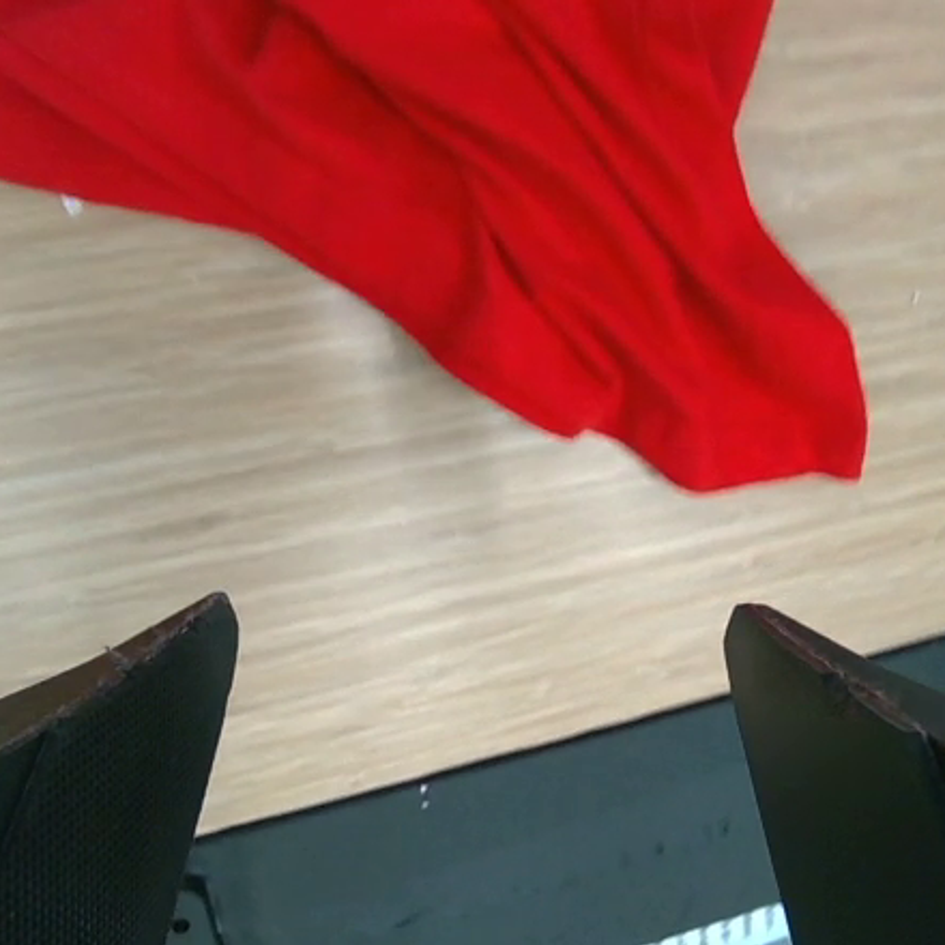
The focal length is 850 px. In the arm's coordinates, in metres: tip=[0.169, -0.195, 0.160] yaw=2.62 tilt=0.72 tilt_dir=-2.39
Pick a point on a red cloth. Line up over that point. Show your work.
Red cloth: pixel (512, 170)
Spot straight below the gripper: (382, 489)
Error right in the image ≈ 0.035 m
Error up in the image ≈ 0.099 m
Image right, in the arm's axes = (cos(yaw), sin(yaw)) = (cos(2.62), sin(2.62)) = (-0.867, 0.498)
Image up, in the arm's axes = (-sin(yaw), cos(yaw)) = (-0.498, -0.867)
Move = error right × image right + error up × image up = 0.035 × (-0.867, 0.498) + 0.099 × (-0.498, -0.867) = (-0.080, -0.068) m
New position = tip + move = (0.169, -0.195) + (-0.080, -0.068) = (0.089, -0.263) m
Distance to move = √((-0.080)² + (-0.068)²) = 0.105 m
Already lined up (within 0.02 m)? 0.105 ≥ 0.02, so no
